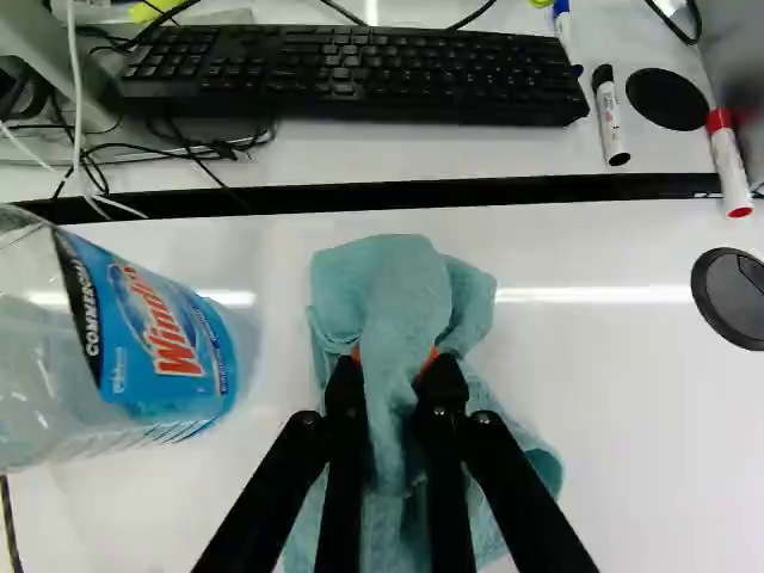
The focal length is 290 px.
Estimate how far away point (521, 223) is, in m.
0.250
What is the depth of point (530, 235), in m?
0.246
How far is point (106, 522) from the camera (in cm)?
18.2
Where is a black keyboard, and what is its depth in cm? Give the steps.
Location: (343, 72)
Endpoints: (126, 68), (576, 79)
Size in pixels = sqrt((576 - 126)^2 + (79 - 68)^2) = 450 px
Physical size: about 41.8 cm
Depth = focal length * physical size / size in pixels = 290 * 41.8 / 450 = 26.9 cm
